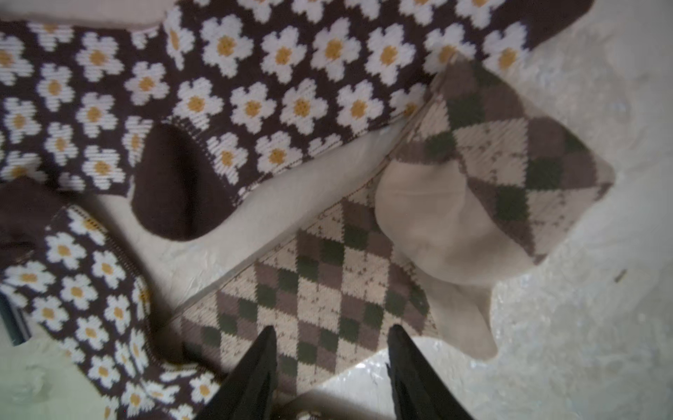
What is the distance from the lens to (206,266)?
132 mm

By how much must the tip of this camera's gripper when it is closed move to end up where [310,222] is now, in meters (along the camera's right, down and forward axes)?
(-0.012, -0.044, 0.027)

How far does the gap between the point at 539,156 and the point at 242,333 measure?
164mm

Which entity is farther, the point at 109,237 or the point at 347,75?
the point at 109,237

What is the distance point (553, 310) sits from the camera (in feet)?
0.393

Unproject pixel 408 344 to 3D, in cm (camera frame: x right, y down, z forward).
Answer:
(2.6, 4.4, 8.1)

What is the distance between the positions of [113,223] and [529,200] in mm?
204

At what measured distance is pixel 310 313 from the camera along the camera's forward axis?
13.2 centimetres

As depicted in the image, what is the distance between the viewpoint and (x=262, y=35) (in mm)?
104

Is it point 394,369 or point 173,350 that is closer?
point 394,369

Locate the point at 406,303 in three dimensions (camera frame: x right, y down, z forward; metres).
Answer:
(0.038, 0.046, 0.123)

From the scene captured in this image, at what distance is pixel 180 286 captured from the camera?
5.34 inches

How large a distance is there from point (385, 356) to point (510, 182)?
0.103 metres

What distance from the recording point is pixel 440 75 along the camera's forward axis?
95 millimetres

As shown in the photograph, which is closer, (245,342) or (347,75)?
(347,75)

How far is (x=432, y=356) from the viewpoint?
130mm

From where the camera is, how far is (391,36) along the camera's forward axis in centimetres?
10.1

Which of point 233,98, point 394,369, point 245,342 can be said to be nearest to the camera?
point 394,369

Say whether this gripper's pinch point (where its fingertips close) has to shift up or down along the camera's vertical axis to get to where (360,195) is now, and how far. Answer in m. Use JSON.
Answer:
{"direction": "up", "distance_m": 0.057}

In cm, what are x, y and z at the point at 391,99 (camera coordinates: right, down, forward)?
(2.6, -4.5, 10.6)

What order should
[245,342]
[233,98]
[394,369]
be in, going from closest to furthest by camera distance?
[394,369]
[233,98]
[245,342]

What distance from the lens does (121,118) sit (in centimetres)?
11.5

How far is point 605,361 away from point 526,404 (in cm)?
4.4

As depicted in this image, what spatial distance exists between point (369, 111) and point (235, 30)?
0.220ft

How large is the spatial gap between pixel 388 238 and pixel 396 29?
87 millimetres

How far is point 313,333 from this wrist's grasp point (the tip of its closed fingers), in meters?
0.043

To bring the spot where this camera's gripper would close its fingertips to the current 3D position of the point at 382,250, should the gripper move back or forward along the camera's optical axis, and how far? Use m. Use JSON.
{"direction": "forward", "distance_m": 0.026}
